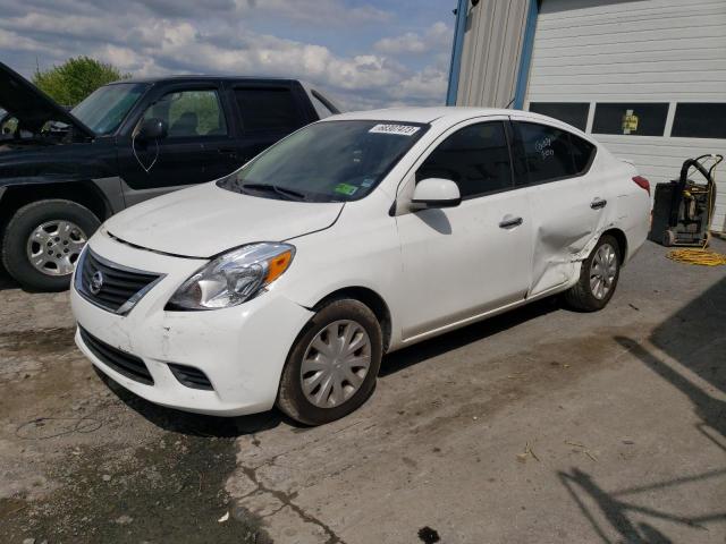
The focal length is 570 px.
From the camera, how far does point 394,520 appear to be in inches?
93.8

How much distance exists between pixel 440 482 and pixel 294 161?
7.28 feet

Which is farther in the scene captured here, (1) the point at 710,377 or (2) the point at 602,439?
(1) the point at 710,377

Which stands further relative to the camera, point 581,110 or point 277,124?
point 581,110

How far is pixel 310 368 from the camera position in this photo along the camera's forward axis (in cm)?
290

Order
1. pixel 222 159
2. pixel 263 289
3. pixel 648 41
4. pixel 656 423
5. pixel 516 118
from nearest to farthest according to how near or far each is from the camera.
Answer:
1. pixel 263 289
2. pixel 656 423
3. pixel 516 118
4. pixel 222 159
5. pixel 648 41

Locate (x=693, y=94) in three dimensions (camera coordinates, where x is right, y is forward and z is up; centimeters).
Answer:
(466, 807, 250)

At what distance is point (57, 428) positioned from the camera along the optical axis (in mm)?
3021

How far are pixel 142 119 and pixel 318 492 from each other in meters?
4.10

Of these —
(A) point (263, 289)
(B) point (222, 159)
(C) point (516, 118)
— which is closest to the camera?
(A) point (263, 289)

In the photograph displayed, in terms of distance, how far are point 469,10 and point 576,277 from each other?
812 cm

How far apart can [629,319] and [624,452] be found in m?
2.21

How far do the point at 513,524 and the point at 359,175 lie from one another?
6.60 feet

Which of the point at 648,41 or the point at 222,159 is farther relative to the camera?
the point at 648,41

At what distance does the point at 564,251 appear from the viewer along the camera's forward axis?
432cm

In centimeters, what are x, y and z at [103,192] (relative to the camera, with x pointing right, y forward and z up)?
(-233, 514, 72)

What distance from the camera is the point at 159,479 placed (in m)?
2.63

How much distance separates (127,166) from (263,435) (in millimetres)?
3319

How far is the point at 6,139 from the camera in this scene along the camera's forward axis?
17.0 ft

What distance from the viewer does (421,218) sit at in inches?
131

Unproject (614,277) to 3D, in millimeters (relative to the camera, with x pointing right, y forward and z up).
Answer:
(2160, 4926, -44)

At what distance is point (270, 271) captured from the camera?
2.72 meters

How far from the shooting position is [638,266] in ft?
21.6
